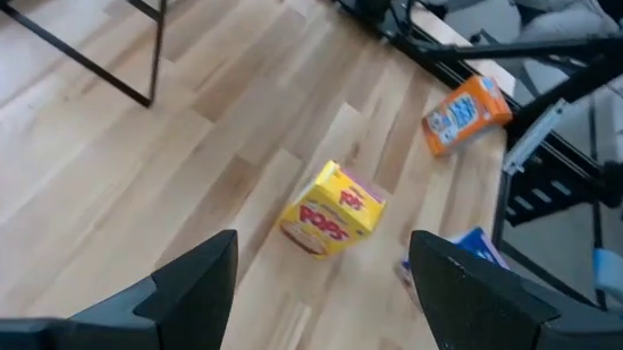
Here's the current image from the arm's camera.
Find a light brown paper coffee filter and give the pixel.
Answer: I don't see the light brown paper coffee filter anywhere in the frame.
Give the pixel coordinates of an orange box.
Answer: (464,111)
